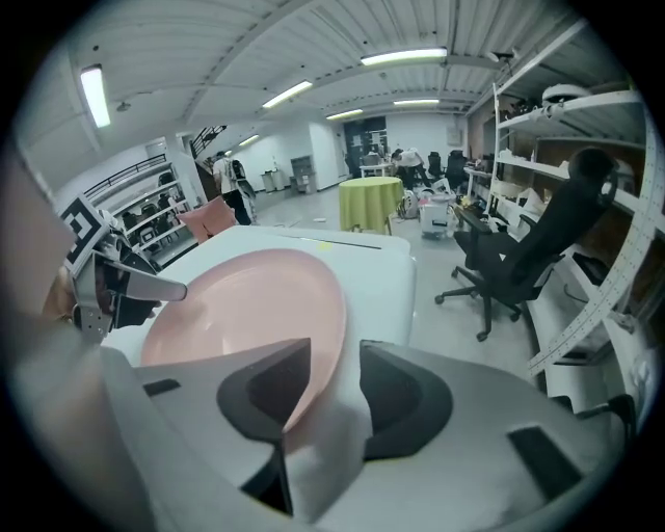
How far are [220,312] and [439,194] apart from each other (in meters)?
2.36

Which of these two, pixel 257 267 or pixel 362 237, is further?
pixel 362 237

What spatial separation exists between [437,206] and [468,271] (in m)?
0.82

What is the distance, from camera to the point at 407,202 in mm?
2251

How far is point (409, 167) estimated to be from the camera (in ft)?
13.51

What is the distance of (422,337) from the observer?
33.98 inches

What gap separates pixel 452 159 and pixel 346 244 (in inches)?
182.04

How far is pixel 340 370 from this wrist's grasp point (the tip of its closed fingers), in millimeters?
40

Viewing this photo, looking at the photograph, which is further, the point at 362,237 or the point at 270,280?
the point at 362,237

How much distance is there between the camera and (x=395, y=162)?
406.9 cm

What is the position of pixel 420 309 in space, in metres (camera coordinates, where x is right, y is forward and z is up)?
(0.649, 1.036, -0.340)

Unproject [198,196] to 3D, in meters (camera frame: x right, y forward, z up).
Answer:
(-4.582, 4.178, 2.280)

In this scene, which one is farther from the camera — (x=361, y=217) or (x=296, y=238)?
(x=361, y=217)

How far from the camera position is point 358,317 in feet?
0.51

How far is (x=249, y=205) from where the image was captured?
3.24 meters

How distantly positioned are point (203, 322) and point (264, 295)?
3.45 inches

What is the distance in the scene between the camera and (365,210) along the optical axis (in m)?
1.30

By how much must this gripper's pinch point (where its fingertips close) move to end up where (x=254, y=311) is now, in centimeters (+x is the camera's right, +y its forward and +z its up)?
(-8.4, 6.0, -0.3)

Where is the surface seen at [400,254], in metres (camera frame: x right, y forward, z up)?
(0.108, 0.235, 0.014)

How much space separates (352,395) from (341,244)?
0.750 feet

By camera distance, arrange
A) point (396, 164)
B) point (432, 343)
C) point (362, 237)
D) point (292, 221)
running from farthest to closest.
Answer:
point (396, 164), point (292, 221), point (432, 343), point (362, 237)

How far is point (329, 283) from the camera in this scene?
0.16 meters

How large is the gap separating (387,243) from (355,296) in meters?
0.13

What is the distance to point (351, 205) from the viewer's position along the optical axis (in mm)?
1350

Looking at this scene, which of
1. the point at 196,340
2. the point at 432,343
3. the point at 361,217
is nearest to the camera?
the point at 196,340

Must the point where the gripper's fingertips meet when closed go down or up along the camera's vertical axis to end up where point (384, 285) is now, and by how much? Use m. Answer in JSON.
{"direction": "up", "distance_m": 0.025}

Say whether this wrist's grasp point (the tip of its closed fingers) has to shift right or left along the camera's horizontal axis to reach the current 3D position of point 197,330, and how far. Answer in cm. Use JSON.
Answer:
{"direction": "left", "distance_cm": 15.6}
